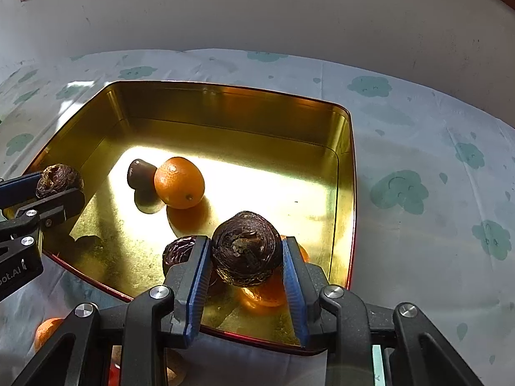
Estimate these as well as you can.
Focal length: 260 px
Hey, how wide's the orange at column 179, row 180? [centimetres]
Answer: 3.7 cm
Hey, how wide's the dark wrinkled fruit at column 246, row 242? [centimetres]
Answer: 3.3 cm
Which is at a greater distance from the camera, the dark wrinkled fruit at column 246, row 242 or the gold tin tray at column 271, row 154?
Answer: That's the gold tin tray.
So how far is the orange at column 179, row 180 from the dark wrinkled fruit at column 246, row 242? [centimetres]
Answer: Around 7.7 cm, point to point.
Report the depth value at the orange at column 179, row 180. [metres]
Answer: The depth is 0.166 m.
